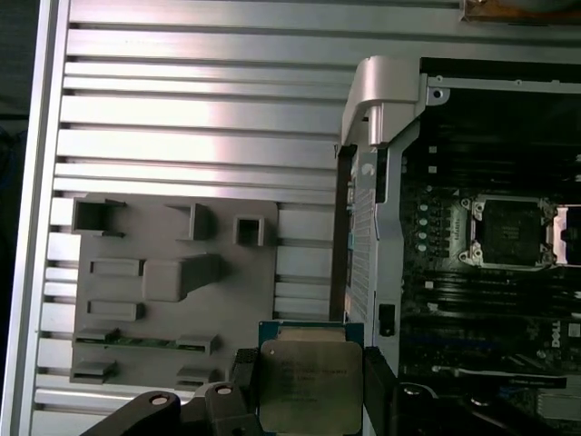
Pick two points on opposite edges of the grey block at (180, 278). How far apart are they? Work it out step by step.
Actual size ≈ 2.9 cm
Endpoints: (179, 259), (183, 299)
Apparent size = sqrt((183 - 179)^2 + (299 - 259)^2) = 40 px
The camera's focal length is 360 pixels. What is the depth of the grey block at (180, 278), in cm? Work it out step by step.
Distance from the camera = focal length * actual size / apparent size = 360 * 2.9 / 40 = 26.1 cm
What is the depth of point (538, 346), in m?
0.362
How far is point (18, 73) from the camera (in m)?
1.339
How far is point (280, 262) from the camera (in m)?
0.397
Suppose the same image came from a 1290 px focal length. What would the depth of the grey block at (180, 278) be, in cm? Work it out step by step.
Distance from the camera = focal length * actual size / apparent size = 1290 * 2.9 / 40 = 93.5 cm
